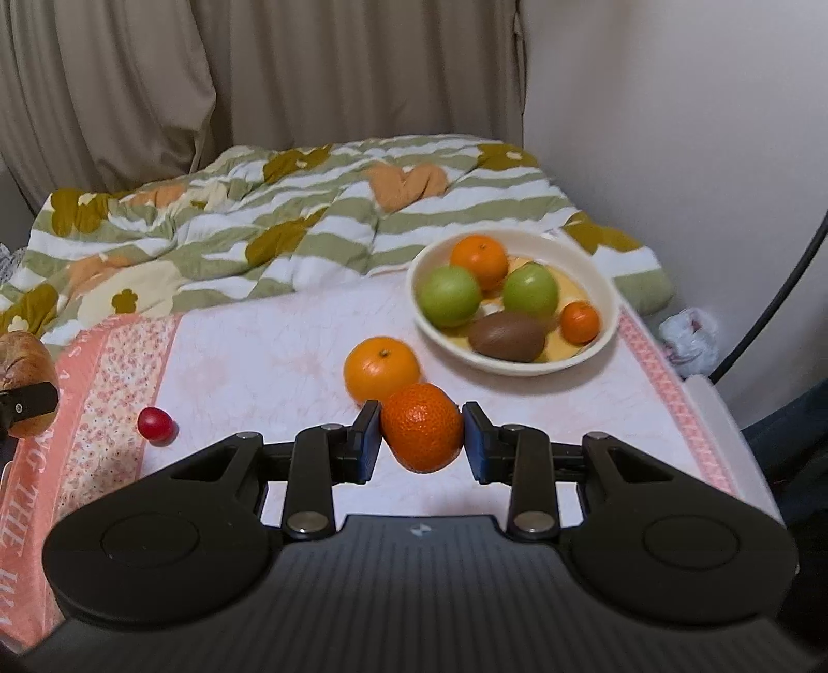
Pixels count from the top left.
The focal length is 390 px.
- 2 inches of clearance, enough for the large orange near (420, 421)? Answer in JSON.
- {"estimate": true}
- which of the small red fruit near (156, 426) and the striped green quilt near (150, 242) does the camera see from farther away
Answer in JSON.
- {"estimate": "striped green quilt"}
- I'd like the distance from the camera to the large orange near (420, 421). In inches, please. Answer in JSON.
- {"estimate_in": 4.9}
